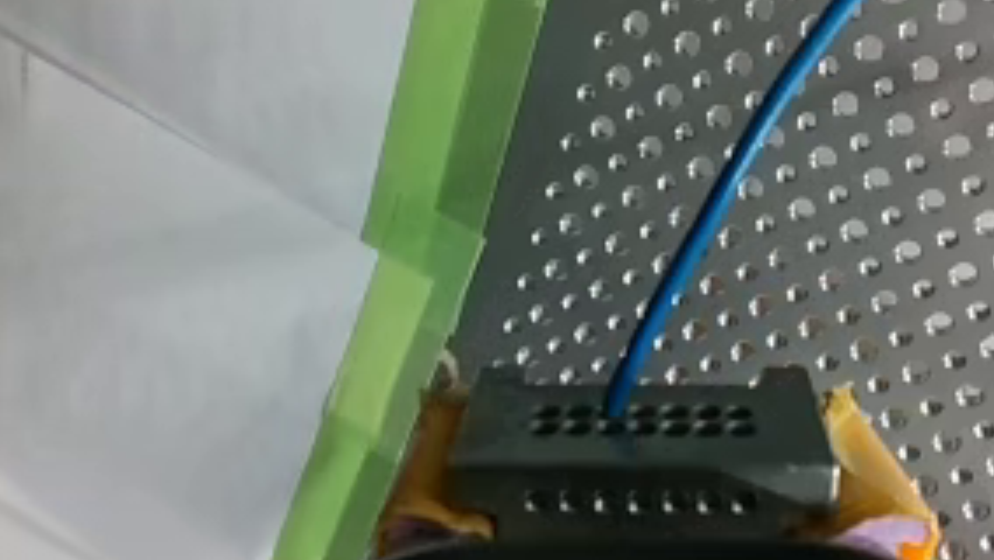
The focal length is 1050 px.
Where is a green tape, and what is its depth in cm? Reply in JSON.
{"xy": [460, 92], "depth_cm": 40.5}
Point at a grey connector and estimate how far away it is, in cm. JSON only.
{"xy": [645, 442], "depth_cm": 11.6}
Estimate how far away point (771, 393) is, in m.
0.125
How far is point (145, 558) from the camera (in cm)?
53.0
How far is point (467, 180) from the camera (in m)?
0.414
